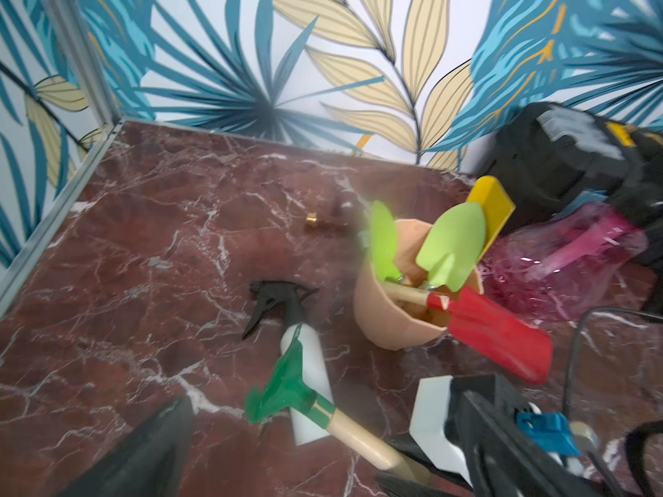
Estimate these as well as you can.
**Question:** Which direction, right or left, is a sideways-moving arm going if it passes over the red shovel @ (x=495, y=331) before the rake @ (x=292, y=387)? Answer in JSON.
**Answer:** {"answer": "left"}

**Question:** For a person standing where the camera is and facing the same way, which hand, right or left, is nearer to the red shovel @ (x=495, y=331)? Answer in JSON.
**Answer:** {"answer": "right"}

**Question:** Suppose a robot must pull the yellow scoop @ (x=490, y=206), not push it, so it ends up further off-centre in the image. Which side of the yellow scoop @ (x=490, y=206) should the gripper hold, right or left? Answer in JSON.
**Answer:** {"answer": "right"}

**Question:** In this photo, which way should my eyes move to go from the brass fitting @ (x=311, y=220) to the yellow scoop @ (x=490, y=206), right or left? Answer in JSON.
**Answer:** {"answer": "right"}

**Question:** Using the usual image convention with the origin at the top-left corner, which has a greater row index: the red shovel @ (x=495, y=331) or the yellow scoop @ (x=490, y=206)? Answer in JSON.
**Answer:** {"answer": "the red shovel"}

